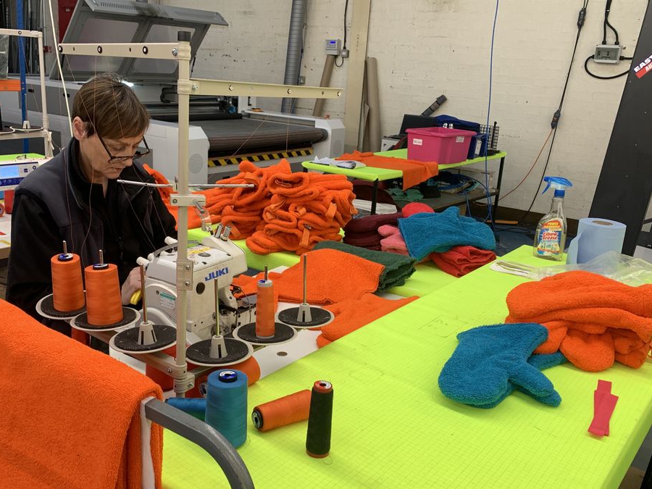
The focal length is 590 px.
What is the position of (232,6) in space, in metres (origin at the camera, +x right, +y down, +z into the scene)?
(-1.14, -2.88, 7.10)

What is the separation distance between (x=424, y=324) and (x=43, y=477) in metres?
0.99

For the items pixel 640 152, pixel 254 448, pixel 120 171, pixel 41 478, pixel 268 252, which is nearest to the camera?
pixel 41 478

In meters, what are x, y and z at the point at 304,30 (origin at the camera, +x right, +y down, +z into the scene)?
(-0.24, -2.41, 6.64)

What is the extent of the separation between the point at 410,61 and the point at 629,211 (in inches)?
137

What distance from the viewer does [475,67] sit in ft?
18.8

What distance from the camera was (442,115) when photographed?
17.9 ft

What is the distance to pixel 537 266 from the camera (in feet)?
6.91

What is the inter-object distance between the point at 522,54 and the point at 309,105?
2.41m

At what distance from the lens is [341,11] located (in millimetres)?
6374

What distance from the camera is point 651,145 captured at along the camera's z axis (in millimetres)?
2974

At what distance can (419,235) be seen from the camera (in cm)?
214

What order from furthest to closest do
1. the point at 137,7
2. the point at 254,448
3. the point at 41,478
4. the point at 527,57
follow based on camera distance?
1. the point at 527,57
2. the point at 137,7
3. the point at 254,448
4. the point at 41,478

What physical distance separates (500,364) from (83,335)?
87 centimetres

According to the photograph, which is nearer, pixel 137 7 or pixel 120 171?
pixel 120 171

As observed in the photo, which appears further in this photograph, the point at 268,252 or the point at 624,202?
the point at 624,202

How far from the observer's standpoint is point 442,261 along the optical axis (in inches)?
85.1

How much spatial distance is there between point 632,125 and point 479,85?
2.90 m

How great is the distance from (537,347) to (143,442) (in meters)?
0.92

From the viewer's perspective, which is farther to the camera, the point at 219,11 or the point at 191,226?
the point at 219,11

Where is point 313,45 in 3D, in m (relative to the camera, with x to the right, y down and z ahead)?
(-0.15, -2.24, 6.64)

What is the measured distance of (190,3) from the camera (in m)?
7.46

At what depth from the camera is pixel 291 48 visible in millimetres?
6607
